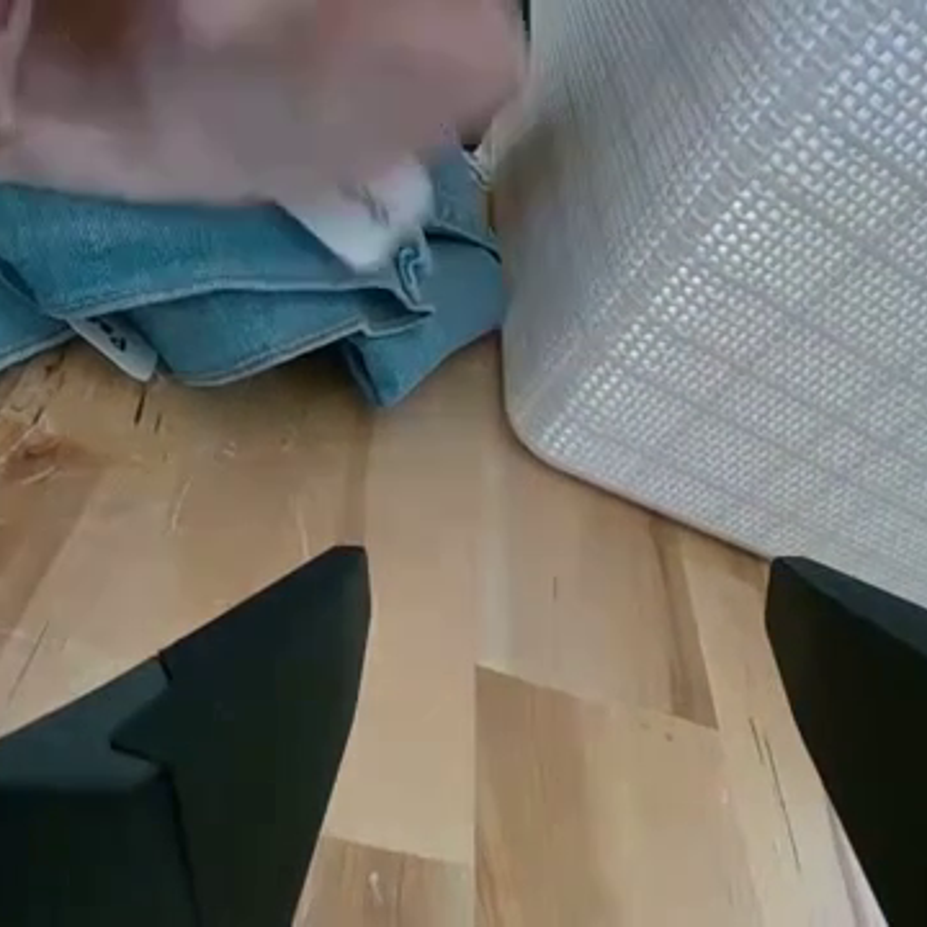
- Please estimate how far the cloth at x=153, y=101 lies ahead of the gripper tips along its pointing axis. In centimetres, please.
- 11.6 centimetres
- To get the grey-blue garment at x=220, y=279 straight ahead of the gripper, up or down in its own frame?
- Up
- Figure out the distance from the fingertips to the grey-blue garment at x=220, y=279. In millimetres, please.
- 150 millimetres
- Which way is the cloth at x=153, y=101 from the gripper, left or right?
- Left
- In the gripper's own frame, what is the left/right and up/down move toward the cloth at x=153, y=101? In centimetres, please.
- Left by 8.7 centimetres, up by 6.7 centimetres
